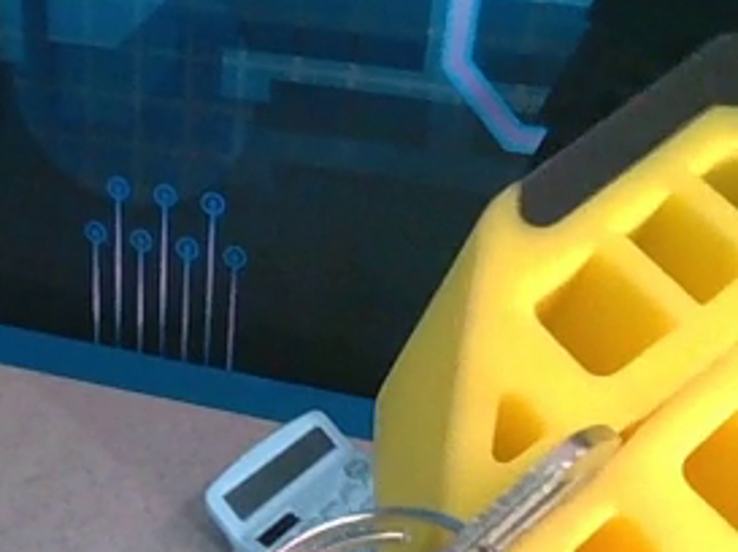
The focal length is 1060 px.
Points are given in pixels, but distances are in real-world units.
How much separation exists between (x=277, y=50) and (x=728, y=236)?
0.609m

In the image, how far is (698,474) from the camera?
0.102 m

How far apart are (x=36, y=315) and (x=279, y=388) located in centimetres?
20.6

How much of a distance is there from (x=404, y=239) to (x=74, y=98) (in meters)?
0.253

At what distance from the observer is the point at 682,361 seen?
0.320 ft

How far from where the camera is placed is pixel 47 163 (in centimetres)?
75.7

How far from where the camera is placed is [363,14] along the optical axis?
67.1cm

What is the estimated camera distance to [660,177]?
0.353ft

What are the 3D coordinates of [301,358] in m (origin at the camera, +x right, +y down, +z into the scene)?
(-0.052, 0.062, 0.788)

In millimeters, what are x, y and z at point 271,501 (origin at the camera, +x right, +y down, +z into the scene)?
(-58, 131, 610)

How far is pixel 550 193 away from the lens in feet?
0.348

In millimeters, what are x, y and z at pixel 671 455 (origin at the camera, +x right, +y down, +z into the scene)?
(25, 15, 93)

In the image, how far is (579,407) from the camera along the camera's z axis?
0.095m

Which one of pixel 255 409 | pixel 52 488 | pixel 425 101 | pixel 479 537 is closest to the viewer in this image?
pixel 479 537

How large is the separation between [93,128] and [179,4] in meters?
0.115

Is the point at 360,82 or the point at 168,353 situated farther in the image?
the point at 168,353

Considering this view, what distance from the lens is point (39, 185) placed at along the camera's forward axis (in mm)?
766

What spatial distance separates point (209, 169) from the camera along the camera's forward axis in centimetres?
73.6

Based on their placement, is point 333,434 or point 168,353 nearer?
point 333,434

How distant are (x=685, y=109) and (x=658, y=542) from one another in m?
0.046

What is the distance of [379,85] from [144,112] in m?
0.167

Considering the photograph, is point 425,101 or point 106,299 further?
point 106,299

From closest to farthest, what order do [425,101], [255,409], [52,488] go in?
[52,488] → [425,101] → [255,409]
